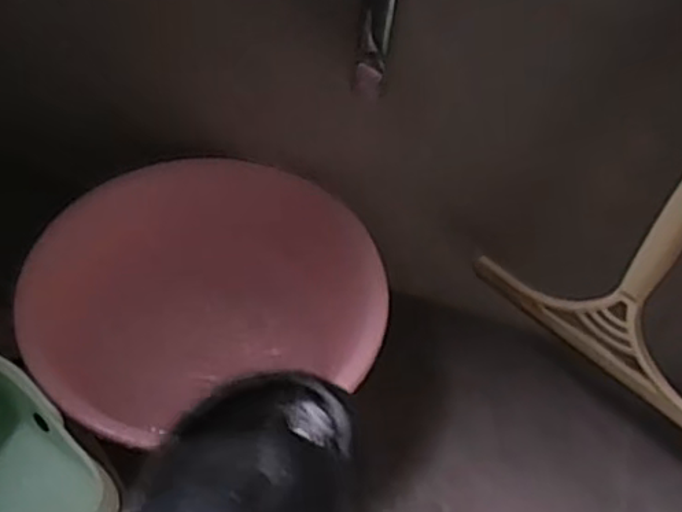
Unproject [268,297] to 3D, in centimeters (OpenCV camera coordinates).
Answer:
(-7.2, 4.1, 78.5)

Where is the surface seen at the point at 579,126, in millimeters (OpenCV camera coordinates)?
(178, -96, 622)

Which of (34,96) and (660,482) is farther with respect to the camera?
(34,96)

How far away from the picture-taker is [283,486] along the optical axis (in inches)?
14.57

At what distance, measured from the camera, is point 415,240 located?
2.570 feet

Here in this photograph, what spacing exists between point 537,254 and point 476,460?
195 millimetres

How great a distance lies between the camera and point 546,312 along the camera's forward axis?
26.95 inches

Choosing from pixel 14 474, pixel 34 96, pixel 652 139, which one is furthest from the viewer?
pixel 34 96

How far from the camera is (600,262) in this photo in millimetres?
677

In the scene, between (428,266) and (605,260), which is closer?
(605,260)

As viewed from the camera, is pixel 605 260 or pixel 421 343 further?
pixel 421 343

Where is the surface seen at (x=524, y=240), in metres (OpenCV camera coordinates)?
(0.157, -0.012, 0.707)

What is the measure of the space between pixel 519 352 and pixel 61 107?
0.536m

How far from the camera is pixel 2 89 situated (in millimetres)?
823

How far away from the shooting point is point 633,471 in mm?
734

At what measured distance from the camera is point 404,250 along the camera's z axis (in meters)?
0.795

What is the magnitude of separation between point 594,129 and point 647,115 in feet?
0.137

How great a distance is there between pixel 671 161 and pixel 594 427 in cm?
28.1

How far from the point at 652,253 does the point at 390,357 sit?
279 millimetres

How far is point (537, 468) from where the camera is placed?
731 millimetres

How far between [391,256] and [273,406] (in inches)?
15.44

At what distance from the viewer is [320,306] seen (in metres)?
0.784

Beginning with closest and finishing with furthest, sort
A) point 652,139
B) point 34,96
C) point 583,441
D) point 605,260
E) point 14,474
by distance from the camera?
point 14,474
point 652,139
point 605,260
point 583,441
point 34,96
